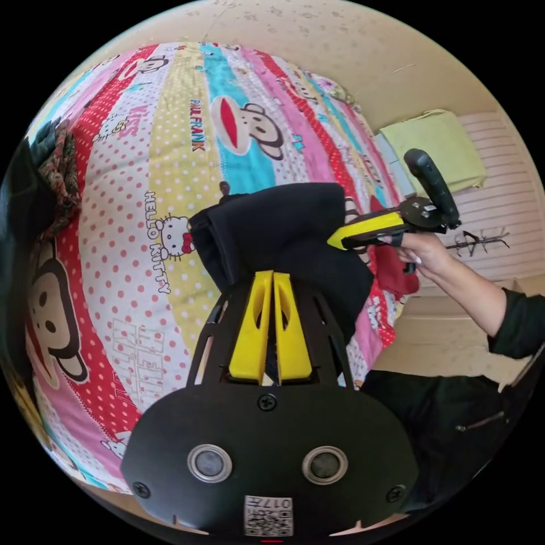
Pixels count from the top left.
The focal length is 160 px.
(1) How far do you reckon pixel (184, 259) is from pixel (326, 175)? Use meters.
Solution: 0.363 meters
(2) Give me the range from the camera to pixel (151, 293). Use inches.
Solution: 5.6 inches
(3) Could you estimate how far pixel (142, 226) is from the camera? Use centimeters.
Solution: 13.8 centimeters
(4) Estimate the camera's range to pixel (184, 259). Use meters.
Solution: 0.166 meters
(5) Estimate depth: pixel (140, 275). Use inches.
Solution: 5.4 inches
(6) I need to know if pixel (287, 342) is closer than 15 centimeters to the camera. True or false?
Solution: true
